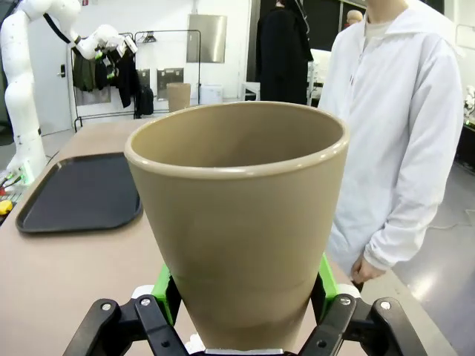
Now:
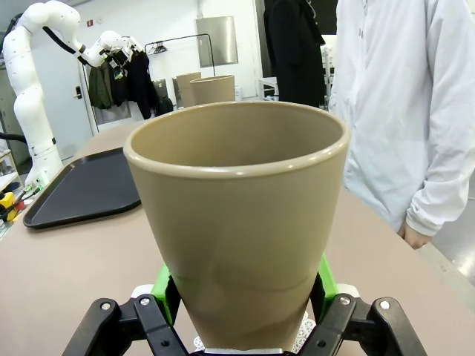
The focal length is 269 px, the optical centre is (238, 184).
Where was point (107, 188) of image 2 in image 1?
[97, 199]
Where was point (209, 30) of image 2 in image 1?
[201, 26]
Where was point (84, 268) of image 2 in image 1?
[83, 282]
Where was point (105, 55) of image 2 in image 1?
[100, 52]
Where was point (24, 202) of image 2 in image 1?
[5, 189]
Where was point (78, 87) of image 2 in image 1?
[63, 66]
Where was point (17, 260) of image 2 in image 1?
[14, 265]
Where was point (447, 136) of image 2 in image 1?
[413, 190]
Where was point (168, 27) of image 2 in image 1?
[161, 17]
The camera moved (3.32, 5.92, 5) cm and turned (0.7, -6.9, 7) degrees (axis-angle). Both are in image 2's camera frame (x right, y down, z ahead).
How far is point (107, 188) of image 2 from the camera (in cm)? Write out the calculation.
In image 1: (97, 199)
Lens distortion: too large to triangulate
Depth by eye ≈ 47.6 cm
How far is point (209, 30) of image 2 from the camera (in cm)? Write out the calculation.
In image 1: (201, 26)
Lens distortion: too large to triangulate
Depth by eye ≈ 373.1 cm
